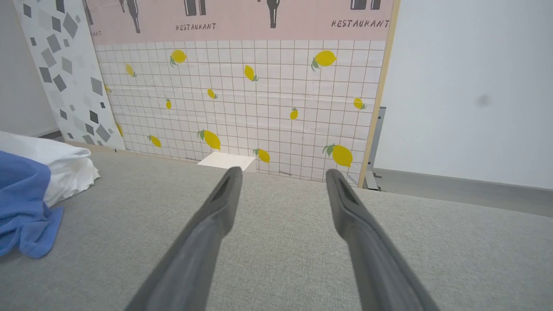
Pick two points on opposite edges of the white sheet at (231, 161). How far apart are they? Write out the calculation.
Physical size ≈ 23.1 cm
Endpoints: (204, 158), (254, 164)
Size in pixels = sqrt((254 - 204)^2 + (164 - 158)^2) = 50 px
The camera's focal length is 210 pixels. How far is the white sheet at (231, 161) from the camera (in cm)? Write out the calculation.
Distance = focal length * physical size / size in pixels = 210 * 23.1 / 50 = 97.0 cm
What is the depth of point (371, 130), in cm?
78.4
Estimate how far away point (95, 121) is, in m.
1.163
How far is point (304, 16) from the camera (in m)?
0.692
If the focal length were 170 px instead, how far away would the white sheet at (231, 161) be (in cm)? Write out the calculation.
Distance = focal length * physical size / size in pixels = 170 * 23.1 / 50 = 78.5 cm
